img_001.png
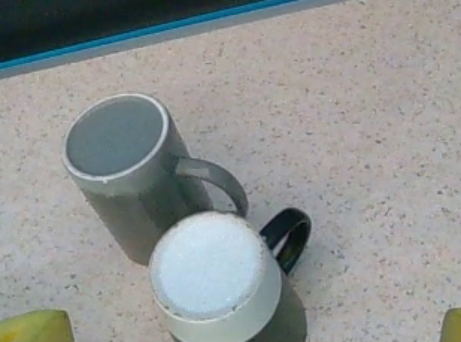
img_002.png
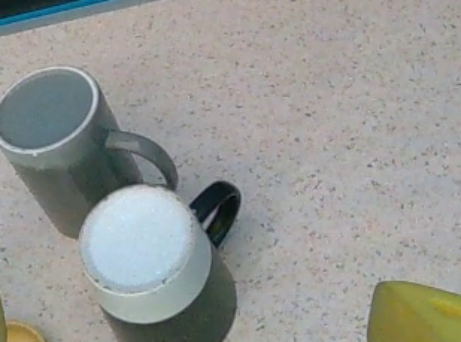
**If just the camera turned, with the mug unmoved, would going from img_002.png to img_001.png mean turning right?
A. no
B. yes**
A

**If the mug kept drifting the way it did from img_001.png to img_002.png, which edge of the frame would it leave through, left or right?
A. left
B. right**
A

